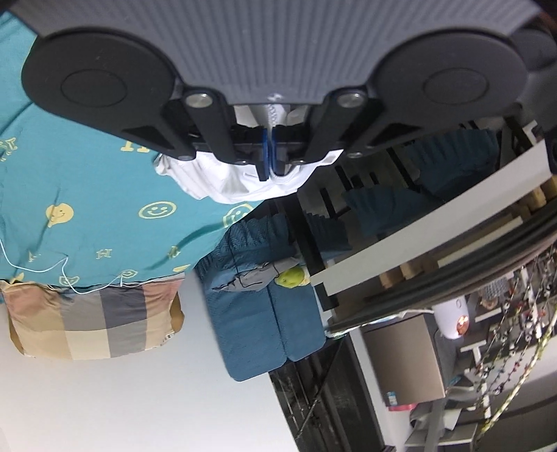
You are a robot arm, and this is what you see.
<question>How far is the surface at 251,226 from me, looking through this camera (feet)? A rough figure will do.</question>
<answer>4 feet.</answer>
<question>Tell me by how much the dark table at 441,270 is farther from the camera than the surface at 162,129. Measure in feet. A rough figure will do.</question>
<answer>2 feet.</answer>
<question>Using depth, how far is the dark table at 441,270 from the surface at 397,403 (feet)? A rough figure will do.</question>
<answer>6 feet.</answer>
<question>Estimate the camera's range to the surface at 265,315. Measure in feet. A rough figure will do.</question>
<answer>5 feet.</answer>
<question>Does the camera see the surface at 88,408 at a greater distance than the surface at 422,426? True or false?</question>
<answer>False.</answer>
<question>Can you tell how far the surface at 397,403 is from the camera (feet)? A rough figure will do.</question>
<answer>6 feet.</answer>
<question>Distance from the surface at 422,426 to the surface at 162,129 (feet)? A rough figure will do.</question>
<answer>10 feet.</answer>
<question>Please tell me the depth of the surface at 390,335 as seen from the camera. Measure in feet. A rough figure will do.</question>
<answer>6 feet.</answer>
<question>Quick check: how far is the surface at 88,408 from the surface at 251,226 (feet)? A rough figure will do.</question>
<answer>4 feet.</answer>
